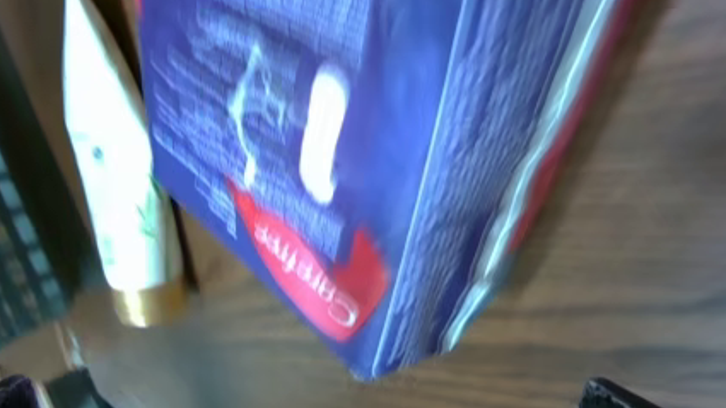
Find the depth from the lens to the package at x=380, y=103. 104 mm
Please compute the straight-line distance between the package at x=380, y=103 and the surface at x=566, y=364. 106 mm
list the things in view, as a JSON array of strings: ["blue and red Carefree package", "white tube with gold cap", "dark object at the left edge", "brown wood-grain surface", "black gripper tips at the bottom edge"]
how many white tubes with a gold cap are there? just one
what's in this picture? A blurry close-up of a blue and red Carefree package on a brown wood-grain surface, with a white gold-capped tube and a dark object to its left.
